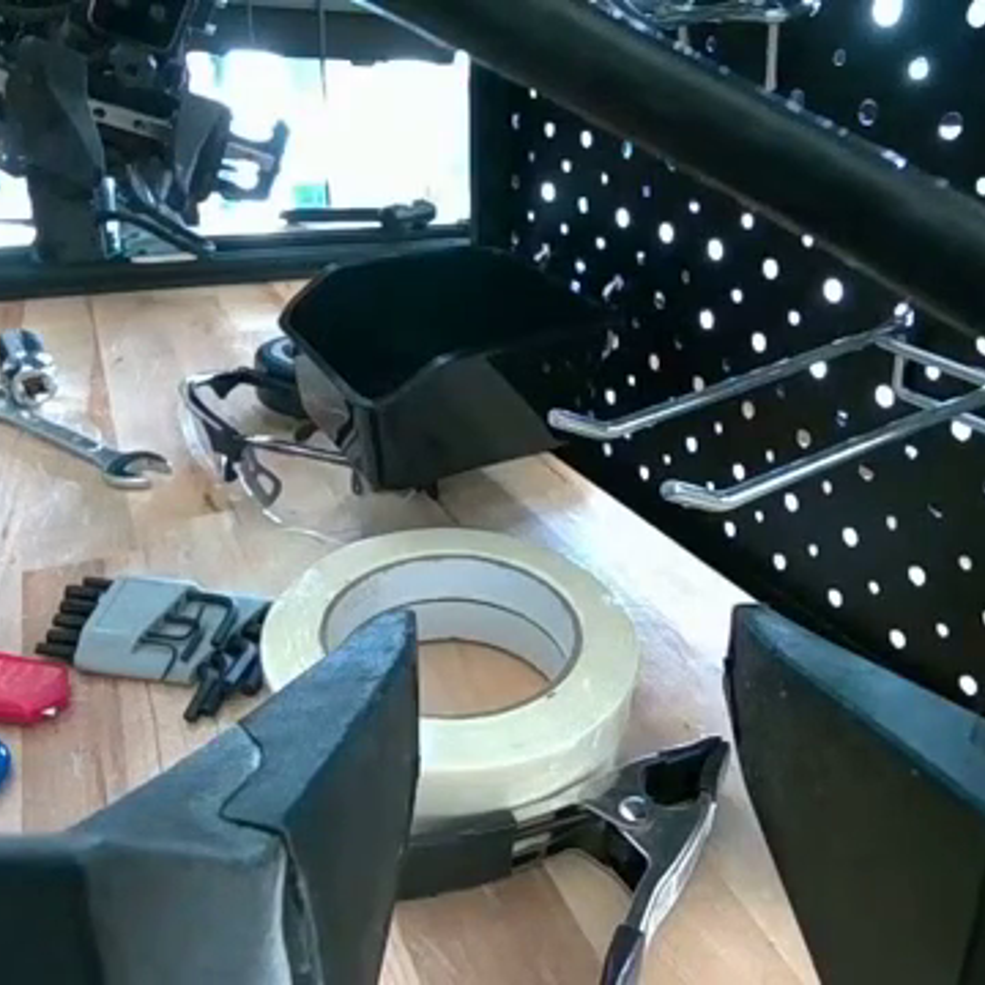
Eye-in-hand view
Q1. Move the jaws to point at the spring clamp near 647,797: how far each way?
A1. right 32 millimetres / down 116 millimetres

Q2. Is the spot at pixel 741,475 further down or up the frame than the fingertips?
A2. up

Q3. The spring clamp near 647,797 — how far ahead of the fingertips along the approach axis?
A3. 114 millimetres

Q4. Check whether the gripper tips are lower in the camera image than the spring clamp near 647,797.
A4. no

